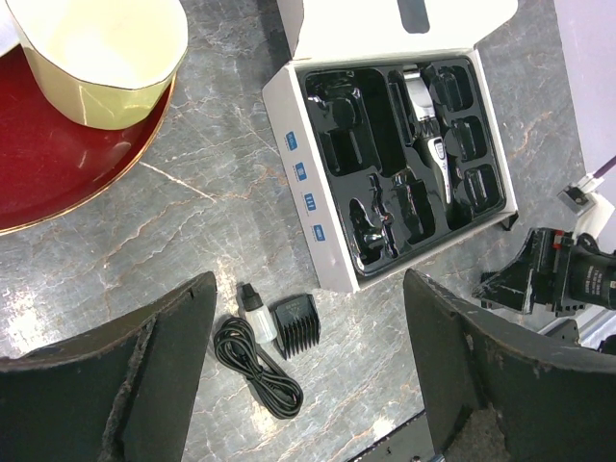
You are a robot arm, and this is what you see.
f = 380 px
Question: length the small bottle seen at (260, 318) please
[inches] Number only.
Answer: 2.1

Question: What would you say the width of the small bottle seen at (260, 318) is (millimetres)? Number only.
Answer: 20

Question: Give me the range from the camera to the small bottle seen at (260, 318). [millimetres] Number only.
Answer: 333

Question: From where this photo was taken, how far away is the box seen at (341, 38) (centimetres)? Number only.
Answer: 34.0

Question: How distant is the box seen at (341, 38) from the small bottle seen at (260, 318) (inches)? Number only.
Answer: 10.3

